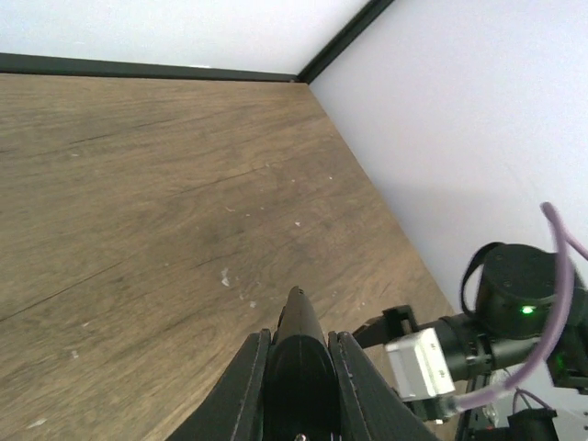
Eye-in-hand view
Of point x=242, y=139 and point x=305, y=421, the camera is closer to point x=305, y=421.
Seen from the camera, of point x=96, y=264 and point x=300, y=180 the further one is point x=300, y=180.
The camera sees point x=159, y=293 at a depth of 35.5cm.
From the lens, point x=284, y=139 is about 65.0cm away.
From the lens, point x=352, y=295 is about 57.0cm away.
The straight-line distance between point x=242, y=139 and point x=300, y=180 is 12.4cm.
